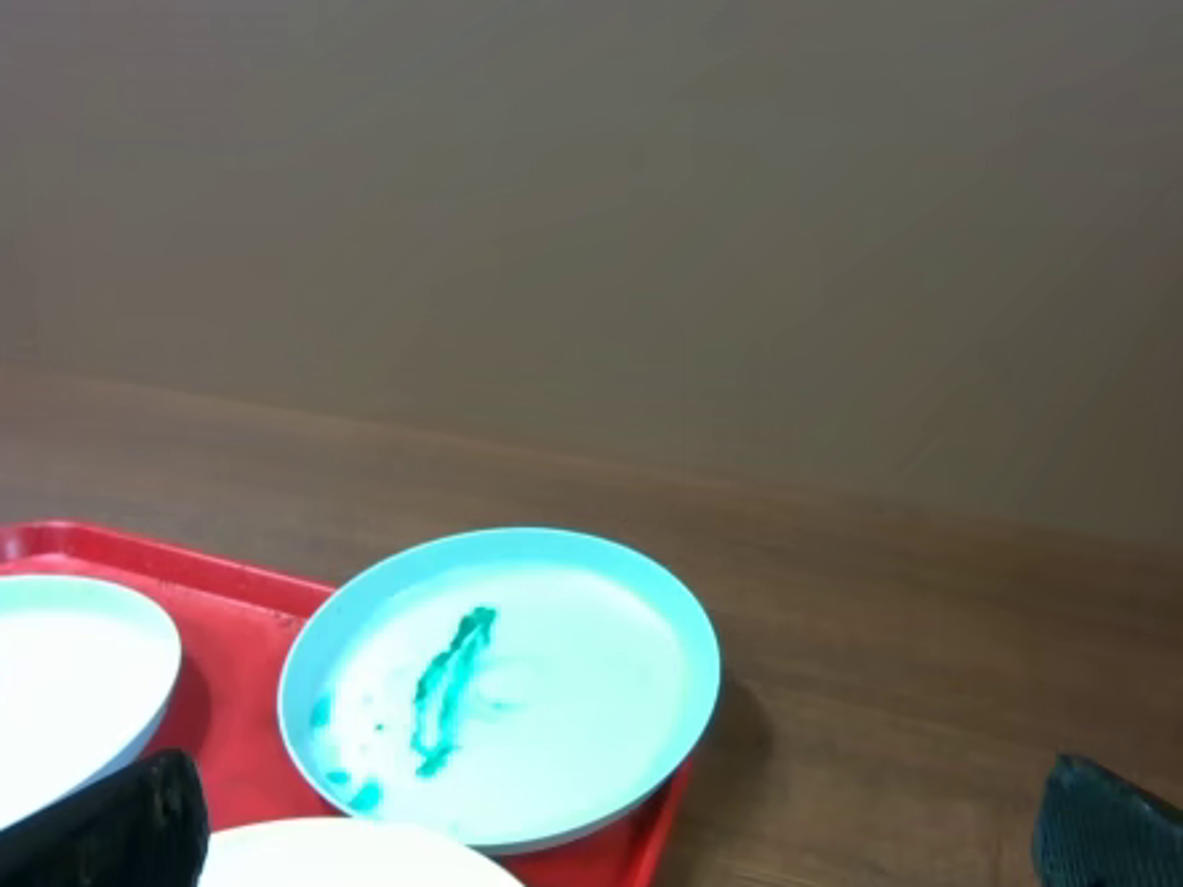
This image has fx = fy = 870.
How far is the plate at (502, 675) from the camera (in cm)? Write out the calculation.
Real span ≈ 18.1 cm
Edge pixels: (304, 626), (695, 739)
Span in pixels = √((695 − 304)² + (739 − 626)²) = 407 px
Distance = focal length × real span ÷ span in pixels = 870 × 18.1 ÷ 407 = 38.7 cm
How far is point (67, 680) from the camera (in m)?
0.379
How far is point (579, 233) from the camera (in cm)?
59.2
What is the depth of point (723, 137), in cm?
54.6
